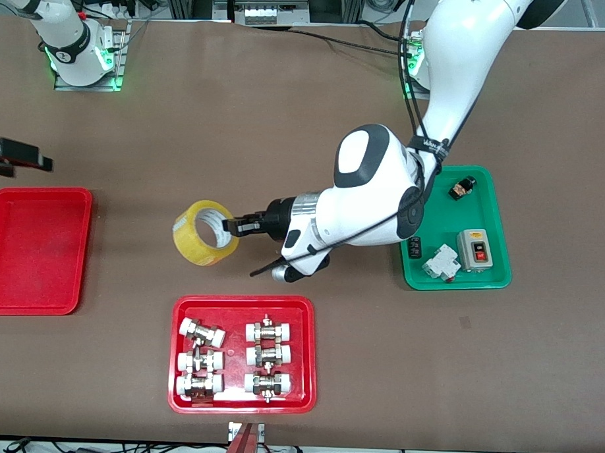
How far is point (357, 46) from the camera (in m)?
1.32
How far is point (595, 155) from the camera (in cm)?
119.3
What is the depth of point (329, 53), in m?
1.30
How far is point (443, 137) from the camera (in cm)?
66.2
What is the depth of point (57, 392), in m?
0.99
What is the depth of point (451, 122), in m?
0.66
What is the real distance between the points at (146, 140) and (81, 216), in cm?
27.9
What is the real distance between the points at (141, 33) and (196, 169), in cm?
50.3
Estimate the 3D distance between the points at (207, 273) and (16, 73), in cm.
86.0
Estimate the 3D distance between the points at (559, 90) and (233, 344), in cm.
119.2
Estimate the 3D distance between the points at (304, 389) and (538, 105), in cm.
104.9
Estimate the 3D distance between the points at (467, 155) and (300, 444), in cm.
87.7
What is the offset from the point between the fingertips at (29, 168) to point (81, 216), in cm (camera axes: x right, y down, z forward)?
-7.7, 6.1, 40.2
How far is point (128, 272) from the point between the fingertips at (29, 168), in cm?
42.5
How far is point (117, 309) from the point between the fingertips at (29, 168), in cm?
45.1
